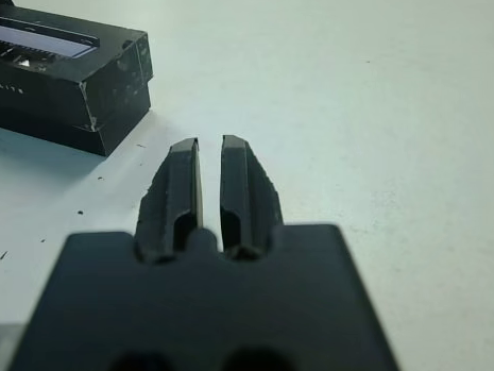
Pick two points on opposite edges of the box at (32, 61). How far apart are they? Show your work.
Actual size ≈ 6.8 cm
Edge pixels: (19, 131), (42, 11)
Apparent size = √((42 − 19)² + (131 − 11)²) = 122 px
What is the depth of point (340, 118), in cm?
19.1
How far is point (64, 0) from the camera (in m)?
0.33
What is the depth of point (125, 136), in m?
0.17
